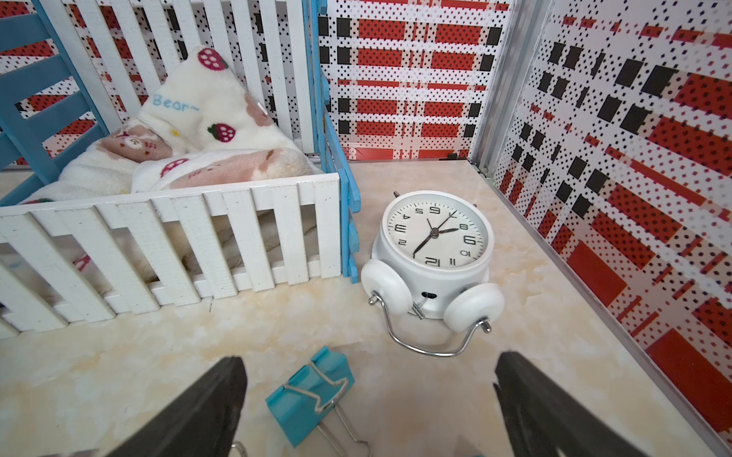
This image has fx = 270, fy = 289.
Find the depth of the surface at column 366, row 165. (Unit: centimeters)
About 45.1 cm.
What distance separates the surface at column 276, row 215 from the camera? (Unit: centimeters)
About 20.9 cm.
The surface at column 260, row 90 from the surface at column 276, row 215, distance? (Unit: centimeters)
About 25.8 cm.
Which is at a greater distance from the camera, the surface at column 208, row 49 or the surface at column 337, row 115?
The surface at column 337, row 115.
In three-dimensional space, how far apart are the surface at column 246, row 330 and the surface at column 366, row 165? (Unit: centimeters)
About 30.4 cm.
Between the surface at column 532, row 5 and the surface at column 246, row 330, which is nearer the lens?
The surface at column 246, row 330.
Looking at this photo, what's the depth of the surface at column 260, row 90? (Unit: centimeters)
About 38.0 cm.
